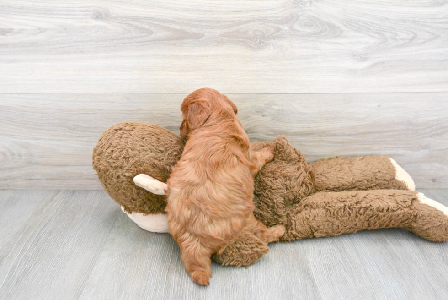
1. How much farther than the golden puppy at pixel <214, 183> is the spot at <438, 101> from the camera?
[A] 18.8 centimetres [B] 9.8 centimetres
[A]
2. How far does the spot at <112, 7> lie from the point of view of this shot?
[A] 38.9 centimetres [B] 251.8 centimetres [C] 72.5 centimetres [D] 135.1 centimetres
[C]
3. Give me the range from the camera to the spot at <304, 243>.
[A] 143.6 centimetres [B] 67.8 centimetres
[B]
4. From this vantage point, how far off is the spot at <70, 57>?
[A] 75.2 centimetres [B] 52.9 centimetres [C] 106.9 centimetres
[A]
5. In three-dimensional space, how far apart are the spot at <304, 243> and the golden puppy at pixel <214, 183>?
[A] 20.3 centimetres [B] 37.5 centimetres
[A]
